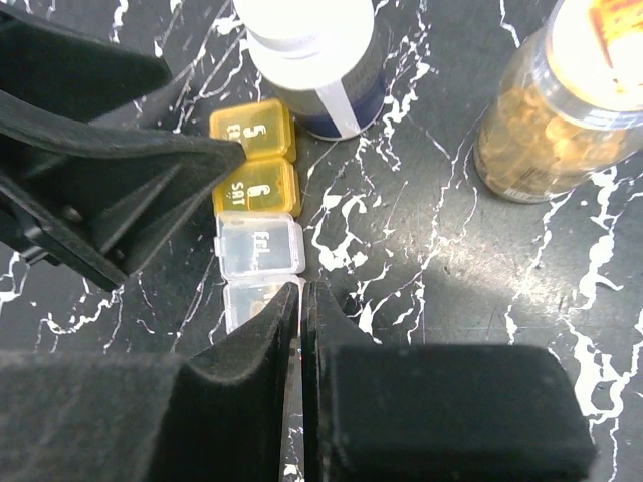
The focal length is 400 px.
From the camera, how far is the golden-amber bottle at x=558, y=105? -> 11 cm
Tell me how far into the scene the small oblong pill box at x=260, y=215 sits, measured from the camera. -> 19 cm
Need the closer of the surface at x=395, y=116 and the surface at x=592, y=349 to the camera. -> the surface at x=592, y=349
Report the depth value at the surface at x=253, y=308. -> 20 cm
I'm wondering how far the golden-amber bottle at x=558, y=105 is from the small oblong pill box at x=260, y=215. -> 13 cm
Out of the surface at x=2, y=154 and the surface at x=370, y=160, which is closer in? -> the surface at x=2, y=154
camera to the surface at x=609, y=342 distance pls -> 17 cm
